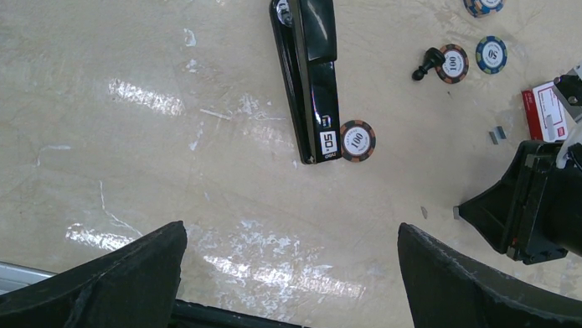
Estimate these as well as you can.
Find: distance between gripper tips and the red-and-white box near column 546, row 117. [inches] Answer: ~14.6 inches
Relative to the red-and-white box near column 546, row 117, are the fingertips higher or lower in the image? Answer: lower
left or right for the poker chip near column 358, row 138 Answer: right
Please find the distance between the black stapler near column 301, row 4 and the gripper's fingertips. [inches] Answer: ~6.9 inches
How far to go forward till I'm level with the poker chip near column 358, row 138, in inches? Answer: ~6.7 inches
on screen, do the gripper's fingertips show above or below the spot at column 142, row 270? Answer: above
